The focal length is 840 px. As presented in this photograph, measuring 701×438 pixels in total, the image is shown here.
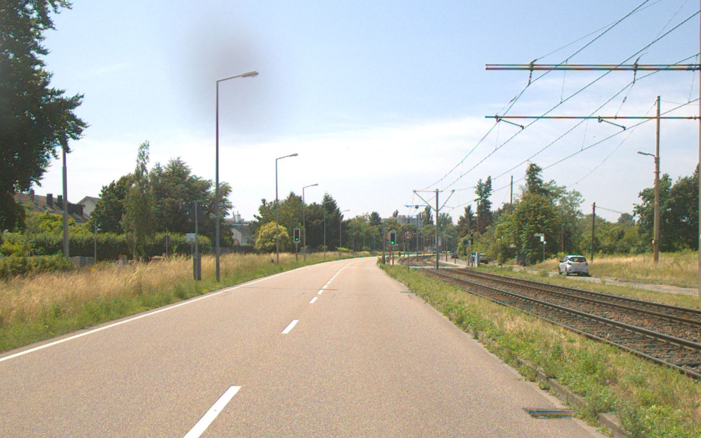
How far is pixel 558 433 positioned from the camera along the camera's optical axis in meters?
7.18

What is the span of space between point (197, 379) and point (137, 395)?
108 centimetres

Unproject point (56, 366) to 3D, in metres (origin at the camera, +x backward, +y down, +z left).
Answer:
(-11.26, 1.88, 3.92)

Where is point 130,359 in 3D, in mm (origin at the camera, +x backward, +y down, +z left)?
(-12022, 1907, 3134)

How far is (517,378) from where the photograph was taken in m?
10.3

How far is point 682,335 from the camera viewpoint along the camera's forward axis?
1813cm

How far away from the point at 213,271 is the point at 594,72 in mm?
19387

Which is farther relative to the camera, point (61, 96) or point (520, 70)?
point (61, 96)

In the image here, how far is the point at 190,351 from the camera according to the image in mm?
12841

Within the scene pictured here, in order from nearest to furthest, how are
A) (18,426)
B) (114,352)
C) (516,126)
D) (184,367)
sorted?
1. (18,426)
2. (184,367)
3. (114,352)
4. (516,126)

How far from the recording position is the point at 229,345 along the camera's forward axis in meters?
13.7

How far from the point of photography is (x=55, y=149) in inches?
1361

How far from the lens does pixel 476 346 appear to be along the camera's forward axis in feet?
45.3

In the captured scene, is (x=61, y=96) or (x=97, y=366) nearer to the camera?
(x=97, y=366)

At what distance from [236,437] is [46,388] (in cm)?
360

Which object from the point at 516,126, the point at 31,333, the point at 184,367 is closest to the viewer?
the point at 184,367

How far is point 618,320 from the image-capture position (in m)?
22.3

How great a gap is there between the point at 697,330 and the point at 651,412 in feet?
42.9

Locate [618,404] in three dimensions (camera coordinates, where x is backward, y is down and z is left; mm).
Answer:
(-7461, 1605, -2430)

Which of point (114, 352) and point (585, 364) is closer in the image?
point (585, 364)

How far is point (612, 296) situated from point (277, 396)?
85.6 feet

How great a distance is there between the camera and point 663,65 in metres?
27.6

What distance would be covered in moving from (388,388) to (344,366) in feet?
6.41
